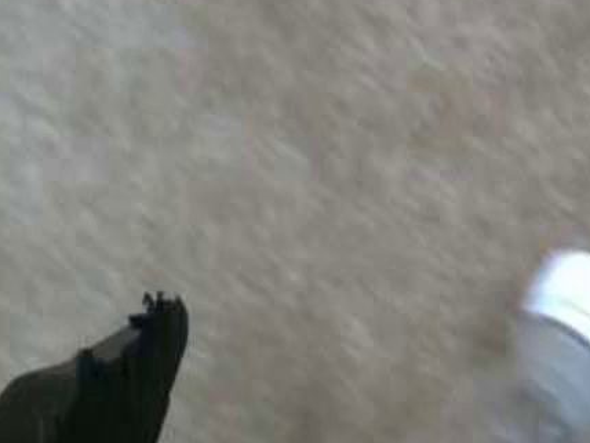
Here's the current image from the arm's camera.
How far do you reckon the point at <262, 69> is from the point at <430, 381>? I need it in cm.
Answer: ~10.0 cm
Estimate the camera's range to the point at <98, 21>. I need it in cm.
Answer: Somewhere near 25.4 cm.
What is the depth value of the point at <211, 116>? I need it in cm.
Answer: Somewhere near 23.2 cm.
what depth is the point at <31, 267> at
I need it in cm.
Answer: Maybe 22.0 cm.
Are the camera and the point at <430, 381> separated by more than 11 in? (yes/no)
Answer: no
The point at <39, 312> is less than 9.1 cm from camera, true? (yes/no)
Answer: no
